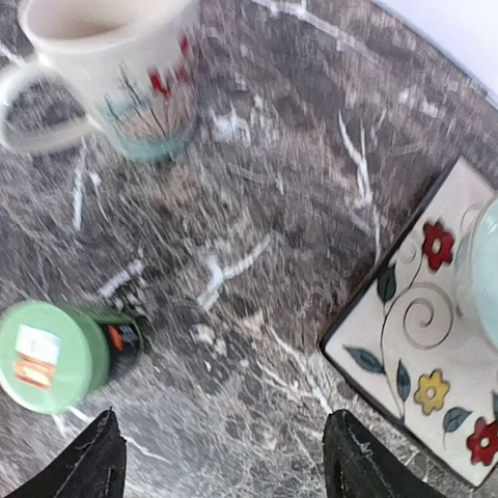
**How far must the arm move sideways so the gripper is aligned with the cream mug at pixel x=121, y=54 (centimeters)? Answer in a sentence.**
It comes to 4.6 cm to the left.

**How far must the arm move sideways so the gripper is aligned with the green canister (centimeters)? Answer in a sentence.**
It comes to 7.0 cm to the left.

**Along the tool's pointing axis, how far past the tip is the cream mug at pixel x=121, y=54 (centimeters)? Tell me briefly.**
Looks like 10.0 cm.

**In the approach direction, what's the distance between the fingertips and the green canister (centimeters)? Answer in a sentence.**
It's 3.9 cm.

